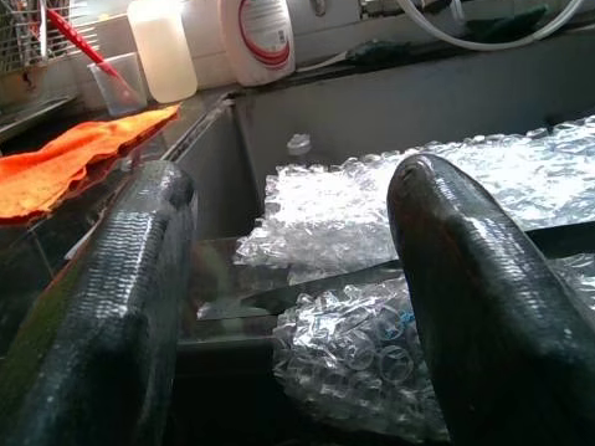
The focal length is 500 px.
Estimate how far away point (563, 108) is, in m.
0.587
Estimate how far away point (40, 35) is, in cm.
56.9
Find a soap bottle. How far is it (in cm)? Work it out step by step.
Position in the image: (154, 14)
Edges: (131, 28), (180, 18)
Size in pixels = √((180 - 131)² + (28 - 18)²) = 50 px
Real size ≈ 6.7 cm
Depth = focal length × real size / size in pixels = 500 × 6.7 / 50 = 67.0 cm
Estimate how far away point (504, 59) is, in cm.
58.0
